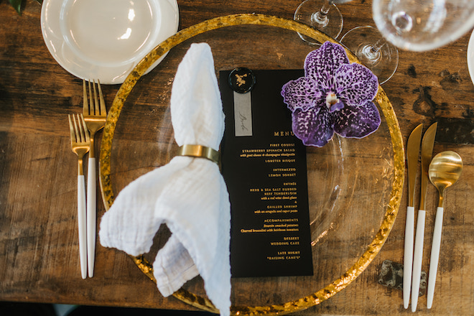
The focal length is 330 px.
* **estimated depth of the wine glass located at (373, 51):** 41.1 cm
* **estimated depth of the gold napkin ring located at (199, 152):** 30.2 cm
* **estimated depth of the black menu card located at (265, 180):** 35.6 cm
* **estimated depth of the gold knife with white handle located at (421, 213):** 37.9 cm
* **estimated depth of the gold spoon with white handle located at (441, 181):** 38.1 cm
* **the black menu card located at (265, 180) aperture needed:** 8.7 cm
